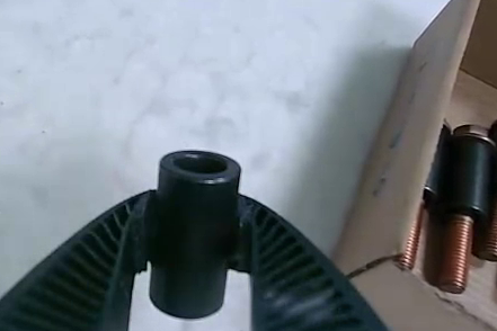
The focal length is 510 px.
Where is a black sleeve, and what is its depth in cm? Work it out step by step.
Location: (195, 231)
Edges: (185, 317), (204, 150)
Span in pixels = √((204 − 185)² + (317 − 150)²) = 168 px
Real span ≈ 4.2 cm
Depth = focal length × real span ÷ span in pixels = 510 × 4.2 ÷ 168 = 12.8 cm
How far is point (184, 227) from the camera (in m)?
0.12
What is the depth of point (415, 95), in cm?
21.4
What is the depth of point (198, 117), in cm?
21.7
